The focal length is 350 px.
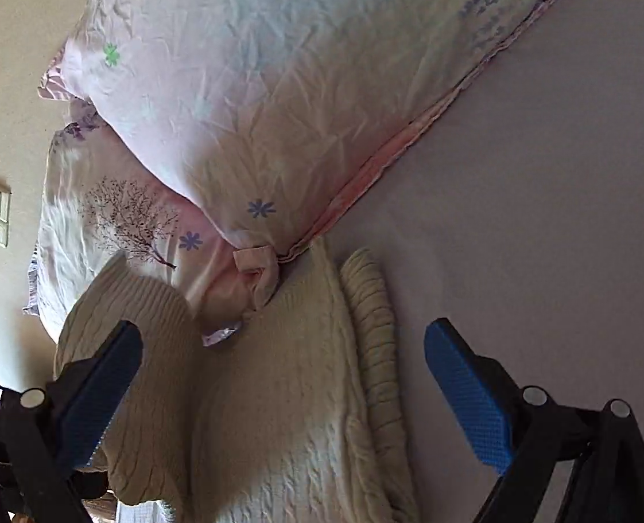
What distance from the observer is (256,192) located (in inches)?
11.68

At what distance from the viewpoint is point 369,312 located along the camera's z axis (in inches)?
8.94

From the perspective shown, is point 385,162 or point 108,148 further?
point 108,148

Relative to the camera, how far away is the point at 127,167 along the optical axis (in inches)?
13.85

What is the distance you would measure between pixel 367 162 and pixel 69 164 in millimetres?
348

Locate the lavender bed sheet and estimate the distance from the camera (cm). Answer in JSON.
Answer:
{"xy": [573, 198], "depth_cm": 14.1}

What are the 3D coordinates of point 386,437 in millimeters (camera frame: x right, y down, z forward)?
(37, 96, 173)

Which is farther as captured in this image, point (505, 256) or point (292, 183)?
point (292, 183)

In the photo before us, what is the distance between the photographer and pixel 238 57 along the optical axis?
21.1 cm

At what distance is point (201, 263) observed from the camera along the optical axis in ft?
1.276

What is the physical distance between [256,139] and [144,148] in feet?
0.411

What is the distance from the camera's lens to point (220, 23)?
0.195 metres

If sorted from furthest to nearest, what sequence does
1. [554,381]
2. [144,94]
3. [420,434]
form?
[144,94] > [420,434] > [554,381]

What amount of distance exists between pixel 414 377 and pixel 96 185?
384mm

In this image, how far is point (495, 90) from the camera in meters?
0.215

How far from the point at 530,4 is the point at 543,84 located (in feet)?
0.267

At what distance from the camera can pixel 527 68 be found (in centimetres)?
19.2

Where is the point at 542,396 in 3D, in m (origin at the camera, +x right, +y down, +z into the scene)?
(0.057, 0.035, 0.072)

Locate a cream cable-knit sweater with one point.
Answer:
[303,416]
